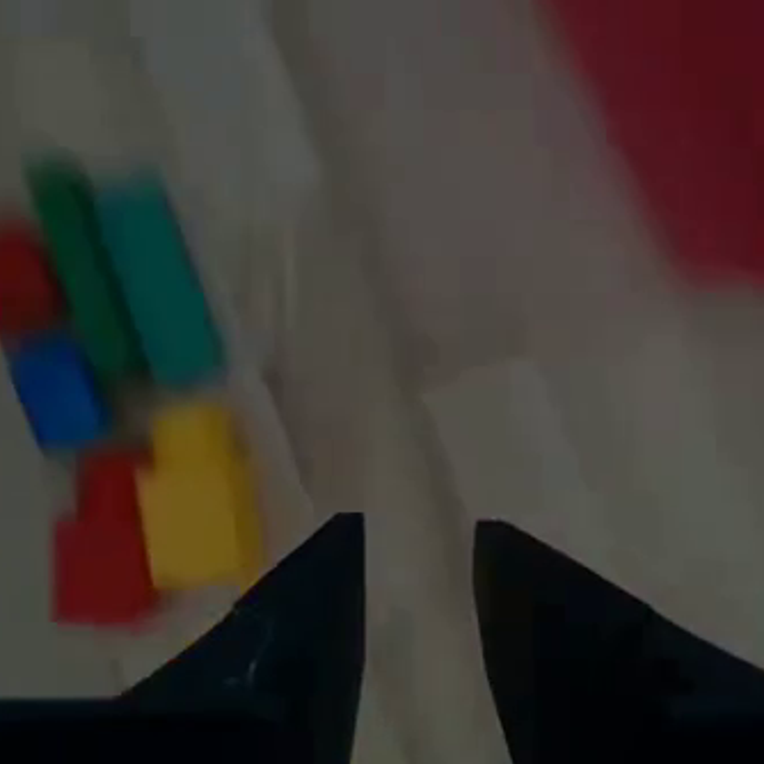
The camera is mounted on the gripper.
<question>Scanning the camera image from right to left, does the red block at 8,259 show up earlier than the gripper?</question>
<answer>no</answer>
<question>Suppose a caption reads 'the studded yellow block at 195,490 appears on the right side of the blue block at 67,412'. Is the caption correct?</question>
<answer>yes</answer>
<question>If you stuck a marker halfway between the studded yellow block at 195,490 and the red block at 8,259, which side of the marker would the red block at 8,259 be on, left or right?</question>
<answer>left</answer>
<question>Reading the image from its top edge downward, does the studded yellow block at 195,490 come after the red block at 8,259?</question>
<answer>yes</answer>
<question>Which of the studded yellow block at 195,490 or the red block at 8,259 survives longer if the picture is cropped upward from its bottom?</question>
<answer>the red block</answer>
